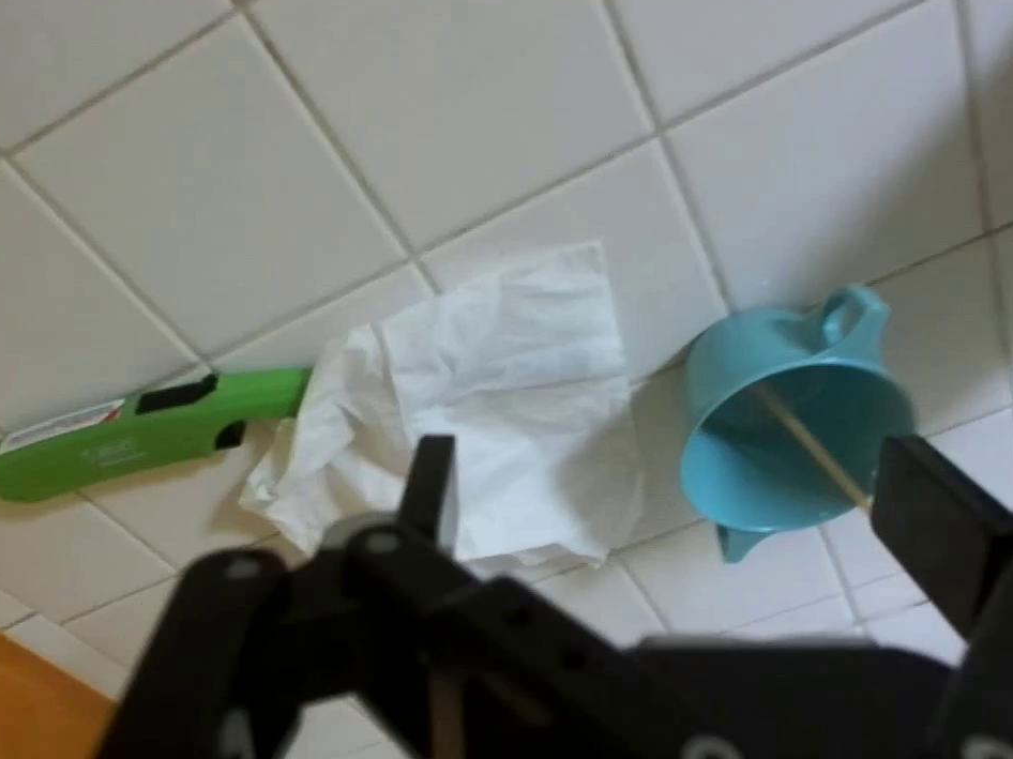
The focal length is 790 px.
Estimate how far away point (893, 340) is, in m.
0.369
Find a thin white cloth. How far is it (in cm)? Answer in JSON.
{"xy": [488, 366], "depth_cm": 36.7}
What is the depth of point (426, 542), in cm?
11.7
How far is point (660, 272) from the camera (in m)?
0.341
